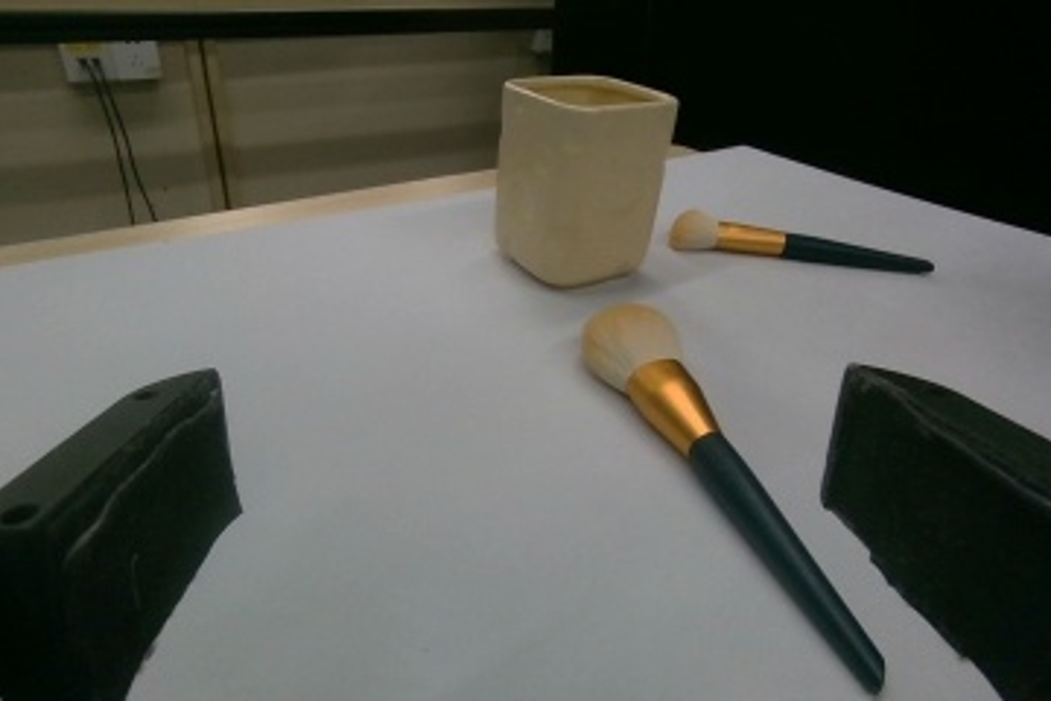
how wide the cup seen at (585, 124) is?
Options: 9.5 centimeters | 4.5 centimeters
9.5 centimeters

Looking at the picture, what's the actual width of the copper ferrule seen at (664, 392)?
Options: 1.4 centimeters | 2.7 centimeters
2.7 centimeters

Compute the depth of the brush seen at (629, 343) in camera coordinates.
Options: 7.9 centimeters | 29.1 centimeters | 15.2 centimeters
29.1 centimeters

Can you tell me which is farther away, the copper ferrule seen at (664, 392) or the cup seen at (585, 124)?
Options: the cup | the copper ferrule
the cup

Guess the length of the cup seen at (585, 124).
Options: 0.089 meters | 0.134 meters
0.134 meters

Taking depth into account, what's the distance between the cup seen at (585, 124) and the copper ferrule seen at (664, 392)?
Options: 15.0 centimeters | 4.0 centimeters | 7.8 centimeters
15.0 centimeters

